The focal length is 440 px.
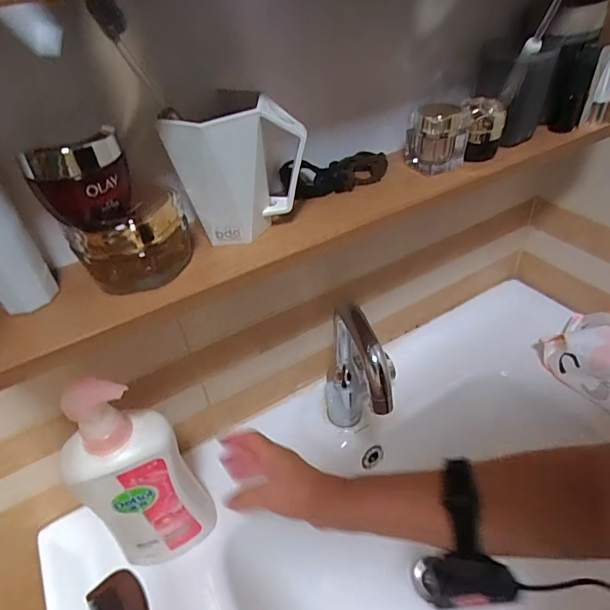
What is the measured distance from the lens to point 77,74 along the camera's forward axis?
0.31 metres

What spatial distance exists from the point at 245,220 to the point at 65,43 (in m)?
0.17

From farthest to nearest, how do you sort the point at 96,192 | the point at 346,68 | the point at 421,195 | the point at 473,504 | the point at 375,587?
the point at 375,587 > the point at 346,68 > the point at 421,195 > the point at 473,504 > the point at 96,192

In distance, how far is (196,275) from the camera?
349 millimetres

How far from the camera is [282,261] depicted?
35.9 cm

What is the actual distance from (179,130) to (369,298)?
0.40m

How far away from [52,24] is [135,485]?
1.197 feet

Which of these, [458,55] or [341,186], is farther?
[458,55]

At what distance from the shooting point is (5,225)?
29.3 centimetres

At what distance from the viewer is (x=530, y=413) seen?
0.64m

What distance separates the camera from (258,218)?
37.7 centimetres

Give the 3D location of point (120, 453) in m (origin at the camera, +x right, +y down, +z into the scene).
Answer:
(-0.159, 0.128, 0.384)

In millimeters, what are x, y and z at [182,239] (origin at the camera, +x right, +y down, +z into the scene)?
(-96, -51, 346)

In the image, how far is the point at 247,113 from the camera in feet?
1.02

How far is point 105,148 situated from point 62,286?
0.13 m

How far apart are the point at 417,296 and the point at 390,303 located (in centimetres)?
5.3

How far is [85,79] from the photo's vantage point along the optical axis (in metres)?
0.32

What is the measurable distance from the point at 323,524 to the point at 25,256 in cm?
32.7

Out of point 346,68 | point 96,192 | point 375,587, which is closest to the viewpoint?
point 96,192

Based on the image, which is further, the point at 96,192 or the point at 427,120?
the point at 427,120

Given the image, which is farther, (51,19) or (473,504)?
(473,504)

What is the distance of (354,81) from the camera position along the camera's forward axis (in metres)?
0.52

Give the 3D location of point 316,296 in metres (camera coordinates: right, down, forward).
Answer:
(0.015, -0.010, 0.573)
